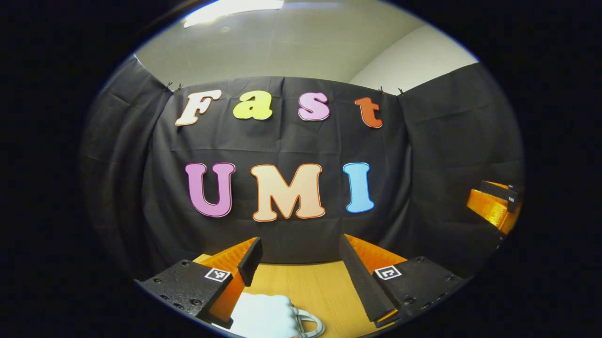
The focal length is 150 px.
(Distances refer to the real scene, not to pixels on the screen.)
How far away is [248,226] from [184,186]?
1.404 feet

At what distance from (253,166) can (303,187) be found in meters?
0.26

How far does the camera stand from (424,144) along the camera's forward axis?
717mm

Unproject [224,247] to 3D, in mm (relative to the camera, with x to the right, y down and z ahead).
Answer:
(-405, 456, 634)

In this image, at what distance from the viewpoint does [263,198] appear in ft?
2.21

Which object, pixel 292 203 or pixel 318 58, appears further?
pixel 318 58

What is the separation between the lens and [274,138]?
72.9cm

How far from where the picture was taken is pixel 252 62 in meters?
1.47

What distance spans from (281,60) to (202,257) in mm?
2561

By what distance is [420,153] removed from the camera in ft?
2.36

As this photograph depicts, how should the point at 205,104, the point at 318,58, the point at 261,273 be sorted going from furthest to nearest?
the point at 318,58 > the point at 205,104 > the point at 261,273

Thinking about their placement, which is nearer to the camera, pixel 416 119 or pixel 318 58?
pixel 416 119

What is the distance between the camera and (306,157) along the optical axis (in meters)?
0.74

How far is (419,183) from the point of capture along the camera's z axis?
694 millimetres

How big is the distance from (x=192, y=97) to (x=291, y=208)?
104.8 centimetres

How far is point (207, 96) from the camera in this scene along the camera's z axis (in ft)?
2.39

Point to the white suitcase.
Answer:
(263,317)

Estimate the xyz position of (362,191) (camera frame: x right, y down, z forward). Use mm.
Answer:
(321, 114, 729)
